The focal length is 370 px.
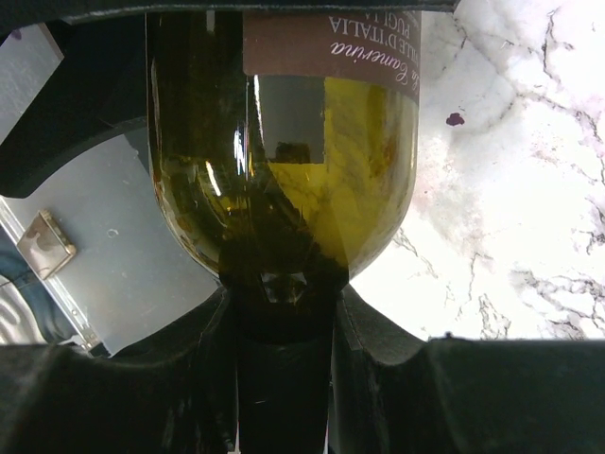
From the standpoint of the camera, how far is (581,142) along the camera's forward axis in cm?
19.0

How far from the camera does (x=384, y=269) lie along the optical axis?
0.287 meters

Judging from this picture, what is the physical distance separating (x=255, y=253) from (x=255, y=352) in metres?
0.040

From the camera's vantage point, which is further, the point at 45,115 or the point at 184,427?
the point at 45,115

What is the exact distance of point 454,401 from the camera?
3.1cm

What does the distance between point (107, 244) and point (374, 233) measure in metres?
0.477

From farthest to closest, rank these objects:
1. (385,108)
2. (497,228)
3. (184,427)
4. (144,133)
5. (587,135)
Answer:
(144,133), (497,228), (587,135), (385,108), (184,427)

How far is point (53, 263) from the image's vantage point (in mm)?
571

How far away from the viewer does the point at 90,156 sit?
0.417 metres

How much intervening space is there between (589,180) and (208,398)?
0.218 meters

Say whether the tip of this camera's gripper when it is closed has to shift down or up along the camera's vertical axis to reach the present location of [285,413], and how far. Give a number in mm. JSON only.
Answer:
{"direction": "down", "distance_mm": 39}

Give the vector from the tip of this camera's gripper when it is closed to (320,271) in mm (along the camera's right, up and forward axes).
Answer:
(10, 8, -52)

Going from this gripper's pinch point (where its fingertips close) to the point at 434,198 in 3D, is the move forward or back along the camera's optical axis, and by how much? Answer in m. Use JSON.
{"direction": "forward", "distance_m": 0.093}

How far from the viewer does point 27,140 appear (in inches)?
4.66

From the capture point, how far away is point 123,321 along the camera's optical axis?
1.858ft

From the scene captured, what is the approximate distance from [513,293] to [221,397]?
224 millimetres

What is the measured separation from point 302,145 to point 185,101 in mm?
29

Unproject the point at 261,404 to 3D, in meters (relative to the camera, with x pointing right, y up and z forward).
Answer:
(-0.014, -0.055, 0.117)

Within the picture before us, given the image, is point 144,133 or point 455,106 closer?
point 455,106

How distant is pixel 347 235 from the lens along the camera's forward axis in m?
0.095

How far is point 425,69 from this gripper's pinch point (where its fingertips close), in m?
0.148

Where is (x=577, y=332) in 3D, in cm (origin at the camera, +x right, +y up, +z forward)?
(17.4, -6.6, 23.4)

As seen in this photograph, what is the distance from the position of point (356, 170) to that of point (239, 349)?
0.063 m

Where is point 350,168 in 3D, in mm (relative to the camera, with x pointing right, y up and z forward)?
(11, 15, 90)

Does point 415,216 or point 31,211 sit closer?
point 415,216

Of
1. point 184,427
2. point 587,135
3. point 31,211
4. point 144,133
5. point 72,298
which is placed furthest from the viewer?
point 72,298

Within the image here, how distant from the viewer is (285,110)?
8.3 centimetres
